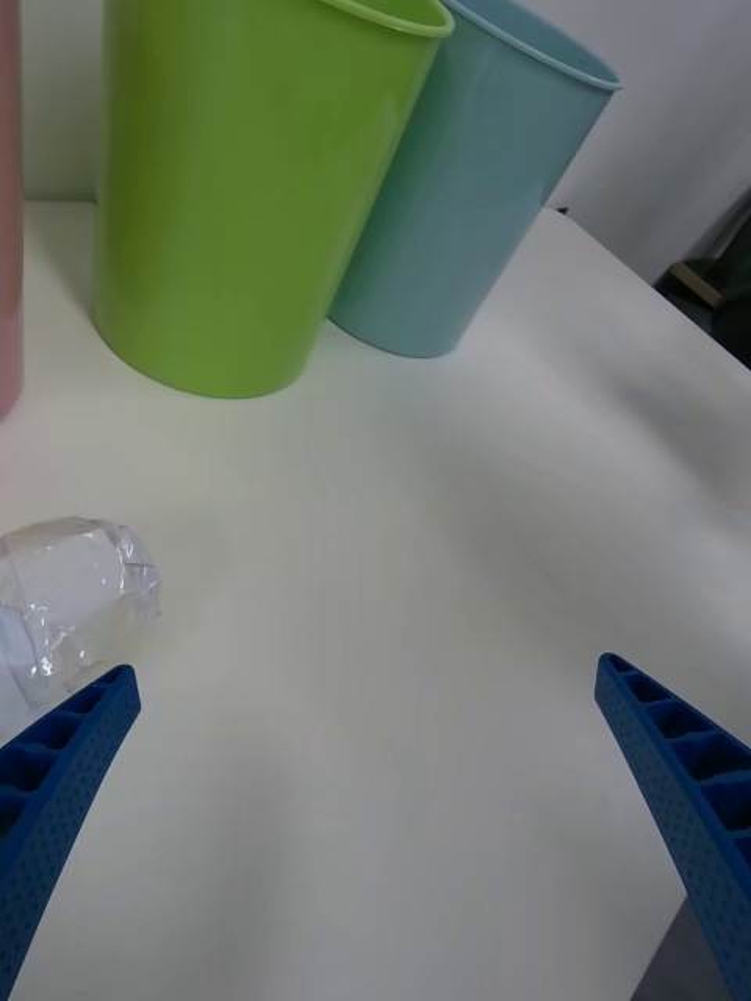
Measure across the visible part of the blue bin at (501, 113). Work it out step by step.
Real size ≈ 26.9 cm
Edges: (349, 332), (546, 22)
Apparent size = √((546 - 349)² + (332 - 22)²) = 367 px
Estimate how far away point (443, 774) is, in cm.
28.5
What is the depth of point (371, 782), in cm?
27.0
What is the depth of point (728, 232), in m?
1.481
